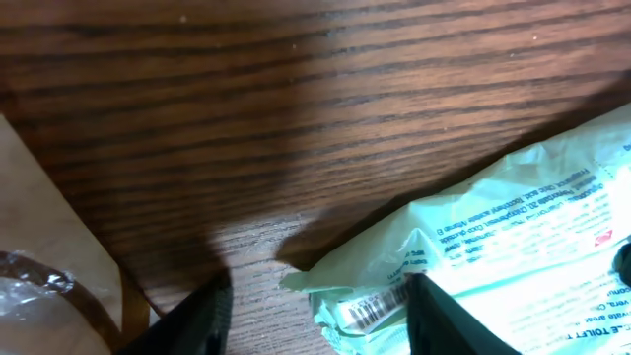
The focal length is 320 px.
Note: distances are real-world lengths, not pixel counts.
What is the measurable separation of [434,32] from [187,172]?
6.9 centimetres

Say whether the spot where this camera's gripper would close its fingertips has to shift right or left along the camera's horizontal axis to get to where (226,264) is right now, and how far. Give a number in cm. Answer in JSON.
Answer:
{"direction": "left", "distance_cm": 2.5}

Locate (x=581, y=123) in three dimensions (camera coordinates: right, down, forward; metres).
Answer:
(0.080, -0.017, 0.096)

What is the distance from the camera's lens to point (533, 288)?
0.328 feet

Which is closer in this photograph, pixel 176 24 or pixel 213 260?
pixel 176 24

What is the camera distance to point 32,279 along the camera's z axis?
0.234 ft

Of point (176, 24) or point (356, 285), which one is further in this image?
point (356, 285)

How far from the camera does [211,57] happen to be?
0.227ft

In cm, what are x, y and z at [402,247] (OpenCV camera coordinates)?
(2.4, 1.9, 8.8)

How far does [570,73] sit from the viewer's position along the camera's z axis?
0.288 ft

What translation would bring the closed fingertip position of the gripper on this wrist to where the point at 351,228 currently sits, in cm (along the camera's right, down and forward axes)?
(1.1, -1.9, 0.1)

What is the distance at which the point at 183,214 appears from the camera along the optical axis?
8.3 cm

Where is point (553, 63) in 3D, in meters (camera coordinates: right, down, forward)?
(0.064, -0.031, 0.085)

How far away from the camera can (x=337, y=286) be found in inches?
3.52

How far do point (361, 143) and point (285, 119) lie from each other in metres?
0.021

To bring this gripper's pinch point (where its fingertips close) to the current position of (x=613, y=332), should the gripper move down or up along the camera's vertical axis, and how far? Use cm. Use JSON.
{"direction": "down", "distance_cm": 1.9}

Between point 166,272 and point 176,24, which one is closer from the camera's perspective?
point 176,24

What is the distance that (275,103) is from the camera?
76 mm

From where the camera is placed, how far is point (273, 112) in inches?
3.02

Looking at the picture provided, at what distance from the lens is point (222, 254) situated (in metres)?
0.091

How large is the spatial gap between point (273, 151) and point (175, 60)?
3.0 centimetres

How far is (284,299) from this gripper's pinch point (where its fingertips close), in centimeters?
1.3

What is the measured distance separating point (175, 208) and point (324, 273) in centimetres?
4.4

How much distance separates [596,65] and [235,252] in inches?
4.50

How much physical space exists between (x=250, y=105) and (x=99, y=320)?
0.223ft
